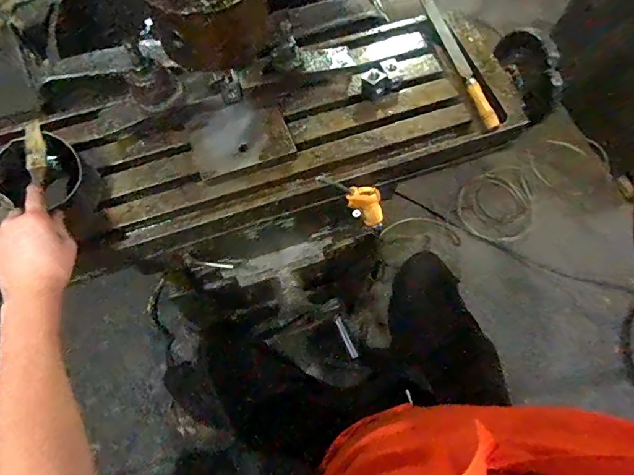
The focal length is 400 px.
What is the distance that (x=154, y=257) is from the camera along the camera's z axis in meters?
0.55

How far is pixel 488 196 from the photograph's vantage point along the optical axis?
1.49 m

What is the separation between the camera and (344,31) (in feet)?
2.11

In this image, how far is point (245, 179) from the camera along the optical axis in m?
0.54

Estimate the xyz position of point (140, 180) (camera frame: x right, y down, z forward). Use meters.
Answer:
(-0.239, -0.076, 0.538)

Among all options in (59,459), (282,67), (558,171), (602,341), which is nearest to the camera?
(59,459)

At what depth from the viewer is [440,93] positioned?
60.1cm

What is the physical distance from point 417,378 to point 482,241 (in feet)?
3.05

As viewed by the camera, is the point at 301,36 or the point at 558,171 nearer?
the point at 301,36

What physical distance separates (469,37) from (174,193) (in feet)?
1.66

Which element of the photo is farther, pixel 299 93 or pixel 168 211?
pixel 299 93

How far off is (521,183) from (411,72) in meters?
1.09

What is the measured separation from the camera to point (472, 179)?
1.49m

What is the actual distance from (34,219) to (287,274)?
37.6 centimetres

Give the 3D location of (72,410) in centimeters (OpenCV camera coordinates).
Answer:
(-21.4, 15.2, 33.9)

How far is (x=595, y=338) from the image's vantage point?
1340 millimetres

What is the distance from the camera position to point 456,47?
63.5cm

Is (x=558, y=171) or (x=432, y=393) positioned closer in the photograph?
(x=432, y=393)

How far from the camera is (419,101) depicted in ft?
1.96

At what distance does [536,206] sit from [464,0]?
3.821ft

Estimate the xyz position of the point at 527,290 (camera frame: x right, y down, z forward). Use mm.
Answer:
(751, 190, 1442)

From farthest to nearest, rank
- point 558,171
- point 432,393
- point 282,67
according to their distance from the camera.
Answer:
point 558,171 > point 432,393 > point 282,67

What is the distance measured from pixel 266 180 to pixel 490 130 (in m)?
0.32
